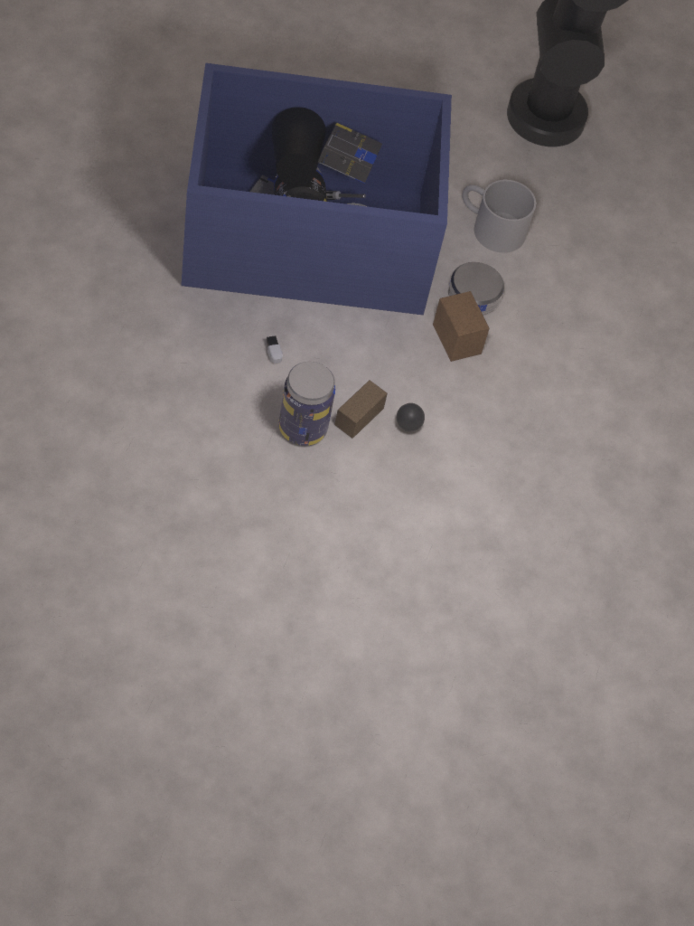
Q: Check whether the distance from the camera to the point at (265, 179) exceeds 1 m.
A. No
B. Yes
A: B.
Q: i need the depth for the jar at pixel (306, 403)
A. 4.59 m
B. 2.41 m
A: B.
Q: How much distance separates the camera from the point at (25, 317)?
A. 1.78 m
B. 3.70 m
C. 2.57 m
A: C.
Q: What's the z-distance of the mug at pixel (501, 214) from the camera?
A. 1.36 m
B. 1.95 m
C. 3.99 m
D. 2.79 m
A: D.
